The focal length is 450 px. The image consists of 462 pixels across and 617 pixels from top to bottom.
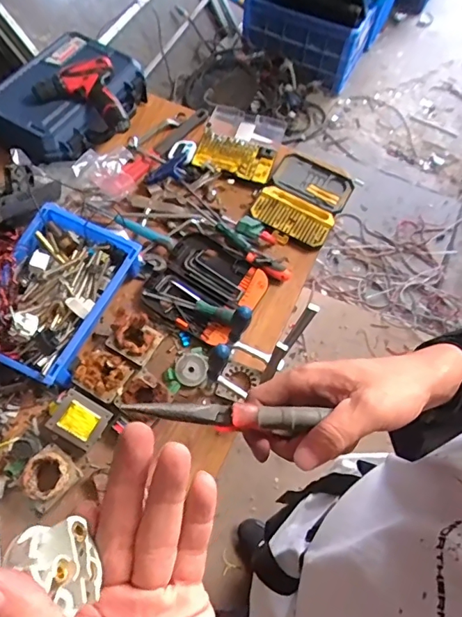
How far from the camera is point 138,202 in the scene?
1.046 m

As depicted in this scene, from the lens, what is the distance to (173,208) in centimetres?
104.3

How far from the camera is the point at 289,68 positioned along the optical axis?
251.5 centimetres

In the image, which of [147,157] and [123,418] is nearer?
[123,418]

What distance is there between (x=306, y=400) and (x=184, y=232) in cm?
80.4

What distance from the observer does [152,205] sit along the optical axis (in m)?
1.045

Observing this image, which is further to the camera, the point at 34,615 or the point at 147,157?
the point at 147,157

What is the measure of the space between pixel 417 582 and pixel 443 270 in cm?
193.9

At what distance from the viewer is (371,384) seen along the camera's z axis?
0.287 meters

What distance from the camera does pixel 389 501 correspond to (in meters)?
0.429

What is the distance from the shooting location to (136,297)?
932mm

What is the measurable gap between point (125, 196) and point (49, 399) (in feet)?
1.584

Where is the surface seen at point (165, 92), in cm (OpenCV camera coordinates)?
(-33.4, -109.7, 228.3)

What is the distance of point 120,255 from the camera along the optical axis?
2.977ft

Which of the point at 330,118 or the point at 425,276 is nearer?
the point at 425,276

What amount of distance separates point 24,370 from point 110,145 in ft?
1.967

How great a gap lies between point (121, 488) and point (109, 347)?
679 mm

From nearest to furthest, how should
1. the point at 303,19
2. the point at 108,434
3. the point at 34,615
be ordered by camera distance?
the point at 34,615 → the point at 108,434 → the point at 303,19

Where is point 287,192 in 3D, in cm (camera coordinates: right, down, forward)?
(13.7, -28.0, 108.8)

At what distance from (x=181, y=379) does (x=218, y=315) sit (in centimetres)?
14.4

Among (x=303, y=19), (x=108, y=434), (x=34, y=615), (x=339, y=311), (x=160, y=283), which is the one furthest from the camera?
(x=303, y=19)

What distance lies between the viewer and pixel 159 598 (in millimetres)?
196

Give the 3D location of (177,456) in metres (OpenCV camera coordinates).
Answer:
(-0.022, 0.060, 0.182)
